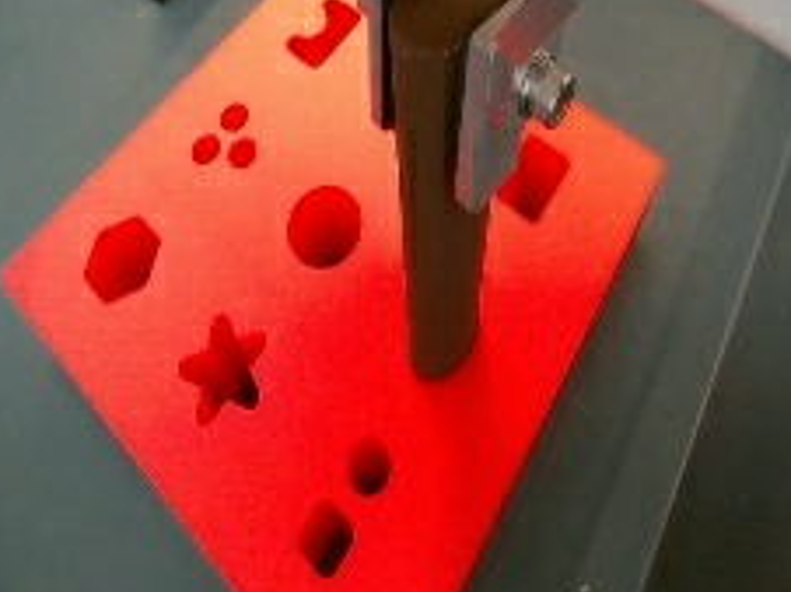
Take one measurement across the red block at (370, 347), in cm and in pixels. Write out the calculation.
Actual size ~ 23.1 cm
Opposite edges: (92, 175), (530, 446)
Apparent size = sqrt((530 - 92)**2 + (446 - 175)**2) = 515 px
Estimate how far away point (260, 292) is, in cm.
24.4
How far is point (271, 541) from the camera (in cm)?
20.1
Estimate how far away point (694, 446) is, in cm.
25.5
